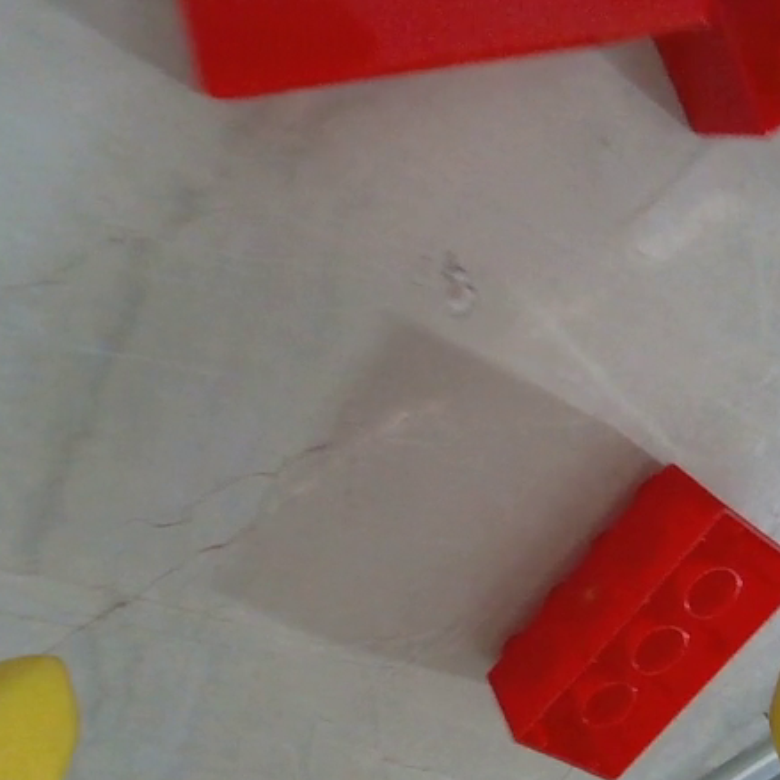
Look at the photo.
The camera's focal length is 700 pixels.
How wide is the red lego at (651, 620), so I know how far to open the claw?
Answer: 3.6 cm
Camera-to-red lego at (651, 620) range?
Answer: 13.8 cm
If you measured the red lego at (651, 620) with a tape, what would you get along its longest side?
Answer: 6.3 cm
